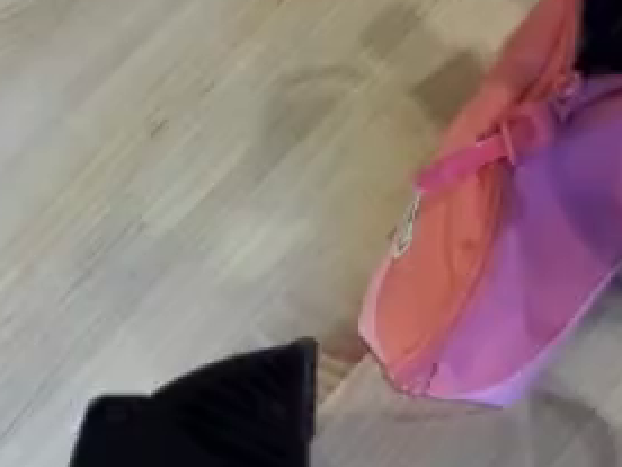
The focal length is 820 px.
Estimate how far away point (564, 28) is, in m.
0.309
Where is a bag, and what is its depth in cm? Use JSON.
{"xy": [544, 186], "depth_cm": 31.2}
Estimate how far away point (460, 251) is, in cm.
29.5
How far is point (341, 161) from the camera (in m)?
0.388
